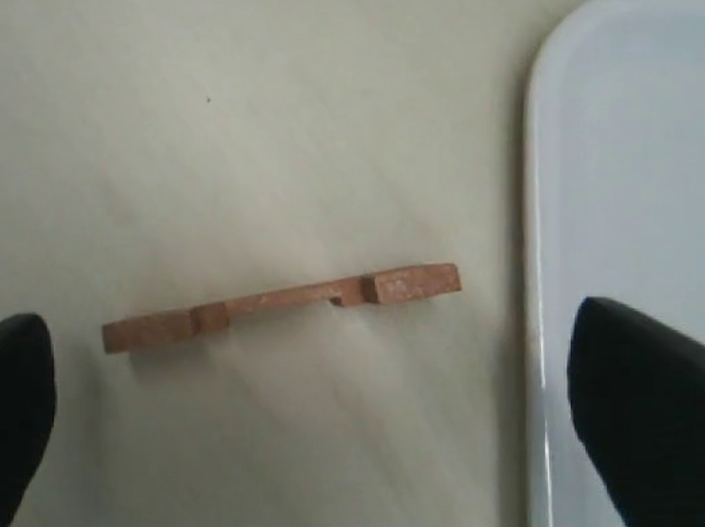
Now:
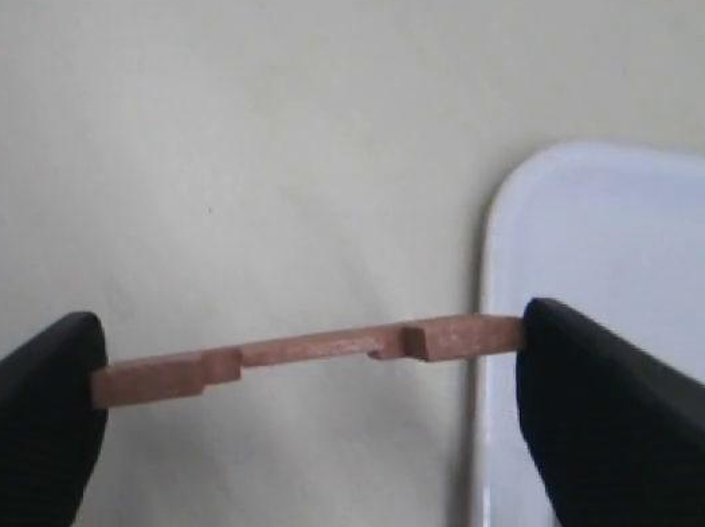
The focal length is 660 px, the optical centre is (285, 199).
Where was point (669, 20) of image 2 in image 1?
out of view
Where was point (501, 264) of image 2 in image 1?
[542, 137]
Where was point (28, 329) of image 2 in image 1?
[21, 242]
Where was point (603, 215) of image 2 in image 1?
[656, 74]
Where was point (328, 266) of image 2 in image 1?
[346, 153]
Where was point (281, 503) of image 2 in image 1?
[311, 408]
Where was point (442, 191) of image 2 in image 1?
[471, 60]
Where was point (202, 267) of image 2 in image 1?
[205, 164]
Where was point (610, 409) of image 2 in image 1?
on the gripper
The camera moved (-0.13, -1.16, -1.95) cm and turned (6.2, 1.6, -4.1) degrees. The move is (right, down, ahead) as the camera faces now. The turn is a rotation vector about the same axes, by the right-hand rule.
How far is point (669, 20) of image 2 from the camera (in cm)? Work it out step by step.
In image 1: out of view, so can't triangulate
Estimated depth ≈ 22.3 cm
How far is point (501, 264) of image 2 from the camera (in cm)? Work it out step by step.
In image 1: (542, 137)
Lens distortion: small
With the camera's turn undone = (542, 137) rotated by (-6.2, -1.6, 4.1) degrees = (521, 226)
Parallax in y = 226 − 264 = -38 px
Pixels from centre = 226 − 199 = 27 px
Depth = (focal length × move down − pixels from centre × move ahead) / parallax = (660 × (-1.16) − 27 × (-1.95)) / (-38) = (-765.6 − (-52.65)) / (-38) = -712.95 / (-38) = 18.8 cm
